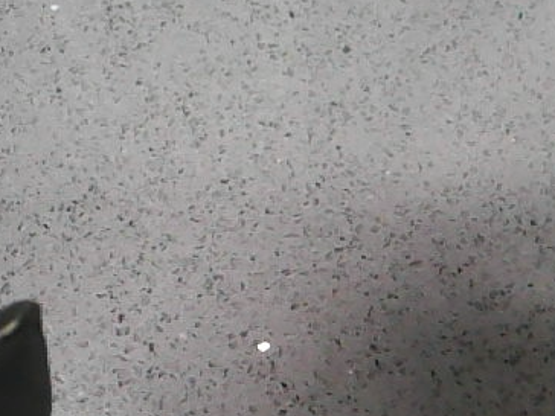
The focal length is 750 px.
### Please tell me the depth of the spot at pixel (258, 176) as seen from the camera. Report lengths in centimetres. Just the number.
28.3

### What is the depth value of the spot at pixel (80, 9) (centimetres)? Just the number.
30.1

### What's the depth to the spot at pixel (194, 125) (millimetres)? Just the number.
288

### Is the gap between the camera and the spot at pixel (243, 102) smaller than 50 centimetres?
Yes.

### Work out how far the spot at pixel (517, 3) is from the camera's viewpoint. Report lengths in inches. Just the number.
11.9

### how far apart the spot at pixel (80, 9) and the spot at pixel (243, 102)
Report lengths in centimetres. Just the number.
7.8

